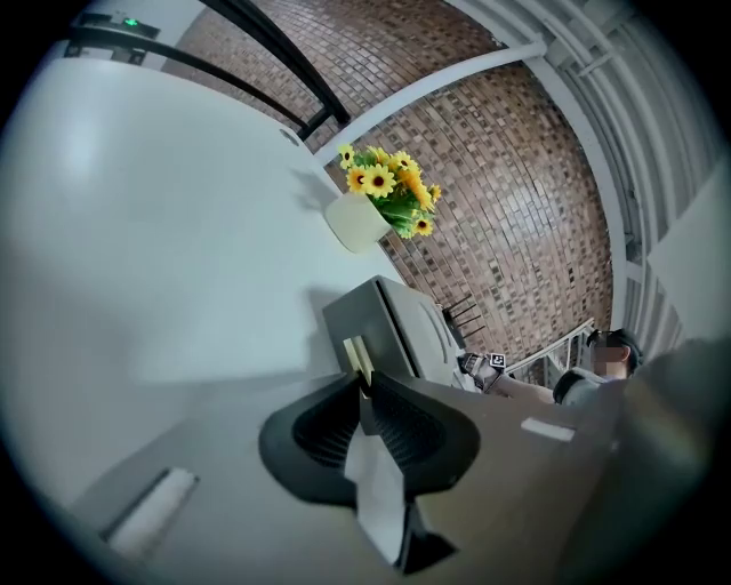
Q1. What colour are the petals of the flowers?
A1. The petals are yellow.

Q2. What is the true 3D distance from the point at <380, 160> to the box at <394, 325>?
A2. Approximately 23.6 centimetres.

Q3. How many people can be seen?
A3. Just one.

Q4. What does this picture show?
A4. A fisheye view past a black gripper shows a white table with a pot of flowers and a grey box-shaped object on it, with a brick wall and a person in the background.

